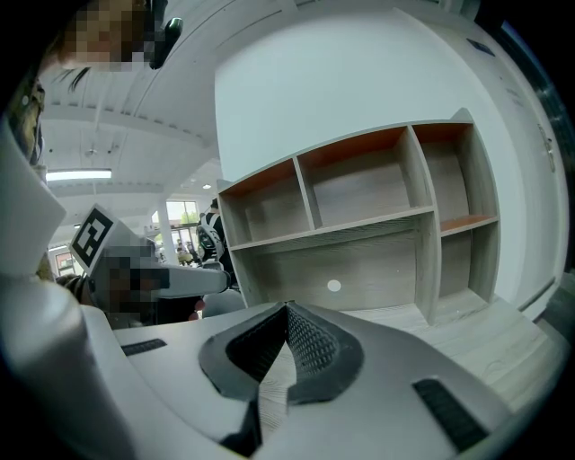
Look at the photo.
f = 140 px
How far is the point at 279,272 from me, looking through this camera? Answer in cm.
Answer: 55.8 centimetres
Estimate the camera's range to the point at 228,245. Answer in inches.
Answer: 18.4 inches
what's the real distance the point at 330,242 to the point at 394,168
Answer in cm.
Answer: 32.5 centimetres
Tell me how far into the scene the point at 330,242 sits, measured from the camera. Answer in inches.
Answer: 17.6 inches
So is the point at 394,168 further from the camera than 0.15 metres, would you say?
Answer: Yep
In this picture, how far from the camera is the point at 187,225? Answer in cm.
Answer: 336.4 centimetres
